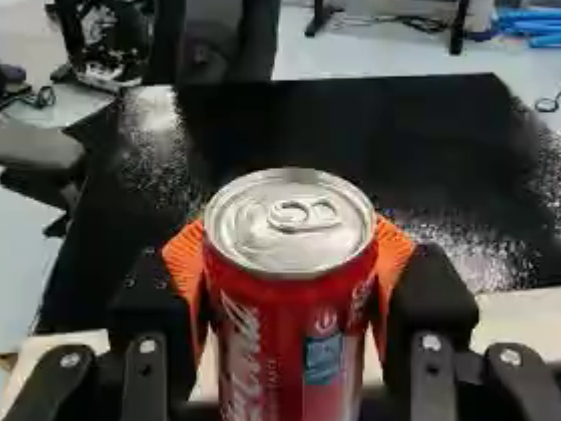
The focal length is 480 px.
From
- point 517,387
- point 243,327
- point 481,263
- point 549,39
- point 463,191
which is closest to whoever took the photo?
point 517,387

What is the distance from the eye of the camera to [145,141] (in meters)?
0.458

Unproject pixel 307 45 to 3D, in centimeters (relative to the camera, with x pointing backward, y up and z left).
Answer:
(-282.8, 100.9, -16.9)

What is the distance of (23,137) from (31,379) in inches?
29.14

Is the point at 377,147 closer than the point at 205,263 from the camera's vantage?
No

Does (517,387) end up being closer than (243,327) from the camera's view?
Yes

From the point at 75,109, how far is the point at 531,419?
2.295m

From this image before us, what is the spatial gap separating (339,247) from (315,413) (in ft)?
0.219

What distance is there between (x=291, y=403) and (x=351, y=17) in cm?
341.4

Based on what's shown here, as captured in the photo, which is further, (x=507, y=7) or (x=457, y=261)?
(x=507, y=7)

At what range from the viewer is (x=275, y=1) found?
0.759 metres

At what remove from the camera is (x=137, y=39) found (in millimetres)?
2339

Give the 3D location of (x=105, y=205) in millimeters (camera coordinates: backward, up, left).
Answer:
(-388, 5, 139)

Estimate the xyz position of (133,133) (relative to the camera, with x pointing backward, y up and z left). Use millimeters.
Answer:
(-469, 77, 144)

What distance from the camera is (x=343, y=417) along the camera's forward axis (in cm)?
18.9

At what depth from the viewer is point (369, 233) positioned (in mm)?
154

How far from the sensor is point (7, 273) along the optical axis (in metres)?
1.389

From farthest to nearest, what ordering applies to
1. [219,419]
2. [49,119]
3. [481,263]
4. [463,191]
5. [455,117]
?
[49,119], [455,117], [463,191], [481,263], [219,419]

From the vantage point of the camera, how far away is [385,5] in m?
3.138

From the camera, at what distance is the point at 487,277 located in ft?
1.104

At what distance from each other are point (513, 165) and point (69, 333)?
1.262 ft

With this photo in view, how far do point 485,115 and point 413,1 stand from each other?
2.964 metres

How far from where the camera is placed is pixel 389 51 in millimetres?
2761
